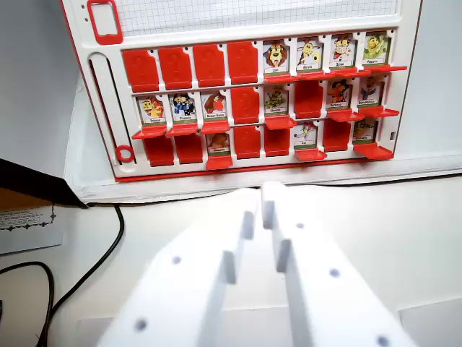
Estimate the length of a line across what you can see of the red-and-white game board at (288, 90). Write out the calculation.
Actual size: about 31.5 cm
Endpoints: (88, 90), (405, 90)
Apparent size = 405 - 88 = 317 px
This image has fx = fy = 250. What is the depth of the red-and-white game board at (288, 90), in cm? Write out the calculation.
Distance from the camera = focal length * actual size / apparent size = 250 * 31.5 / 317 = 24.8 cm
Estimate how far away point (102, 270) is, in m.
0.26
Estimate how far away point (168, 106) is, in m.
0.25
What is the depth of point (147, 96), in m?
0.25
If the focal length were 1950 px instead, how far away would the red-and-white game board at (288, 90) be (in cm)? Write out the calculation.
Distance from the camera = focal length * actual size / apparent size = 1950 * 31.5 / 317 = 193.8 cm
